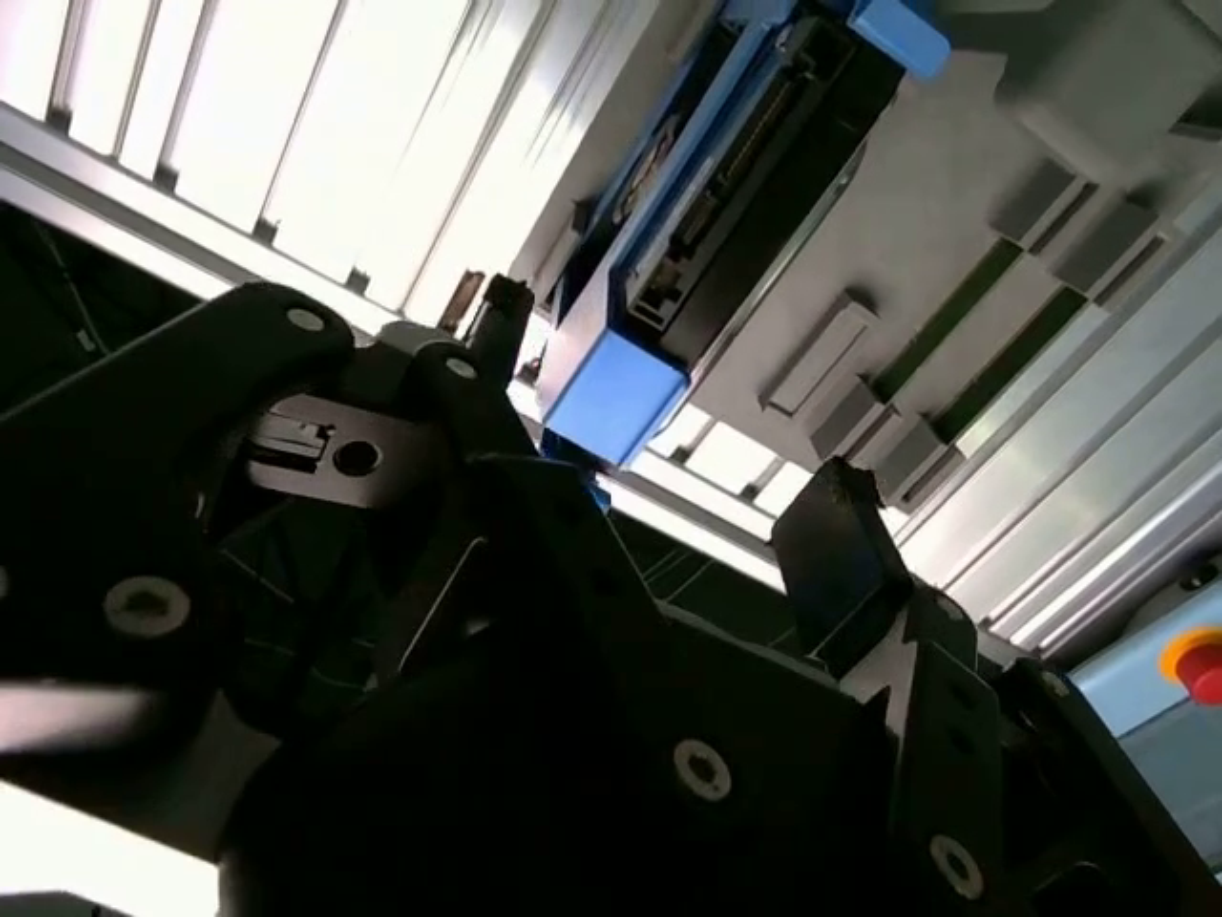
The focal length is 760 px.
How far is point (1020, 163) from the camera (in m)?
0.275
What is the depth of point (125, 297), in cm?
115.6
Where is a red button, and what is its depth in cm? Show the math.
Pixel: (1198, 667)
Endpoints: (1199, 646), (1199, 702)
Span in the image = 702 - 646 = 56 px
True span ~ 2.6 cm
Depth = focal length * true span / span in the image = 760 * 2.6 / 56 = 35.3 cm
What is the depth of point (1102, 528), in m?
0.370
